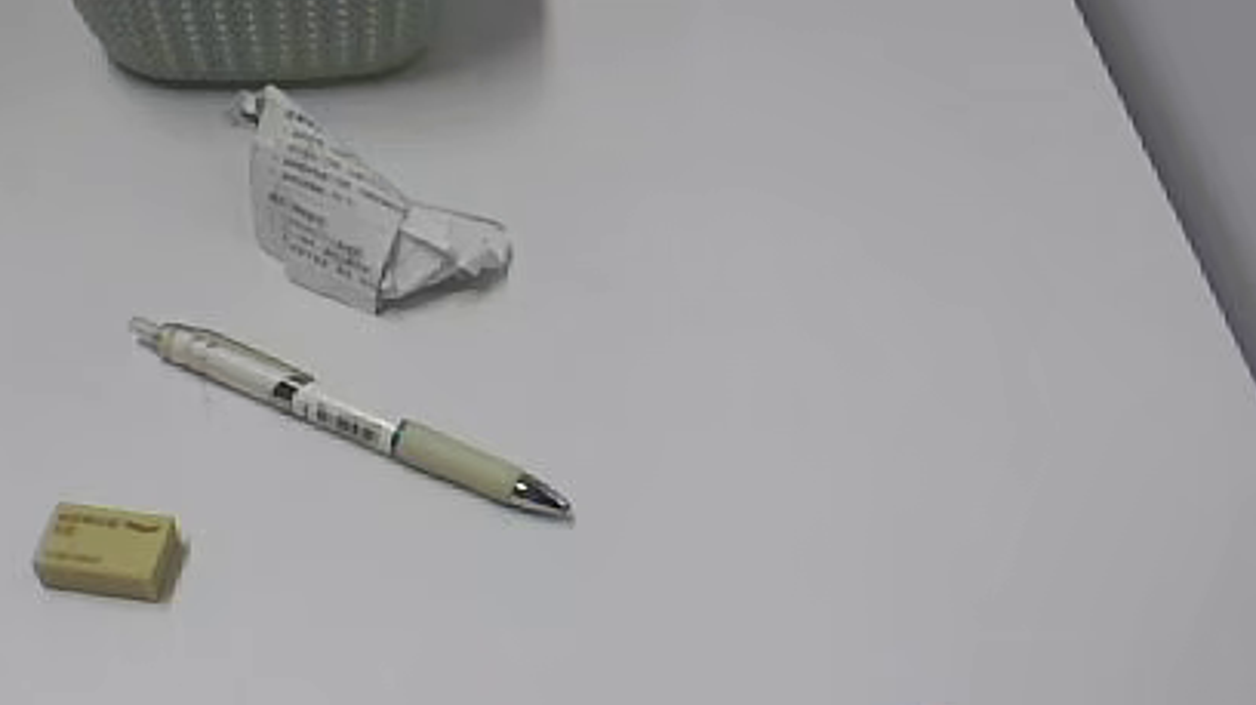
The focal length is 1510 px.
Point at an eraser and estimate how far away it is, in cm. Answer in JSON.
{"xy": [100, 549], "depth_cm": 39.7}
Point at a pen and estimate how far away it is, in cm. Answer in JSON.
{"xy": [210, 355], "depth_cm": 44.5}
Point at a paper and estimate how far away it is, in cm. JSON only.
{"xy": [352, 238], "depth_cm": 46.1}
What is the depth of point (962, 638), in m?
0.408
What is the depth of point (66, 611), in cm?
39.7
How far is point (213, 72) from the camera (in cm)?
52.4
